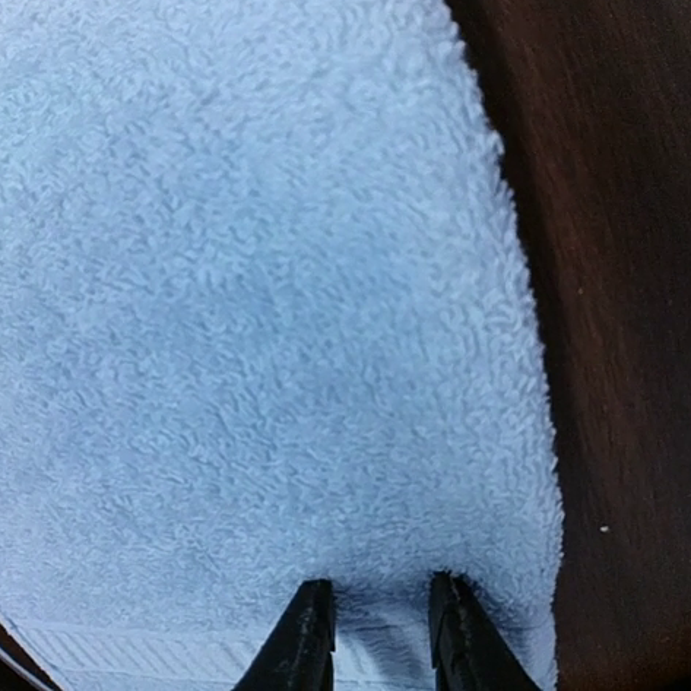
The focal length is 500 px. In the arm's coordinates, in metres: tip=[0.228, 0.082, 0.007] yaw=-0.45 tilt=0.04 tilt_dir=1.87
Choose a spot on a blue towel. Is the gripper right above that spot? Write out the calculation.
Blue towel: at (224, 363)
Where the gripper would land: (383, 602)
Offset right in the image ~ -0.022 m
Offset up in the image ~ 0.056 m
Image right, in the arm's axes = (cos(yaw), sin(yaw)) = (cos(-0.45), sin(-0.45)) = (0.900, -0.435)
Image up, in the arm's axes = (-sin(yaw), cos(yaw)) = (0.435, 0.900)
Move = offset right * image right + offset up * image up = -0.022 * (0.900, -0.435) + 0.056 * (0.435, 0.900) = (0.005, 0.060) m
Goal = tip + move = (0.228, 0.082) + (0.005, 0.060) = (0.233, 0.142) m
Distance to move = sqrt(0.005**2 + 0.060**2) = 0.060 m
Lined up (within 0.02 m)? 0.060 >= 0.02, so no
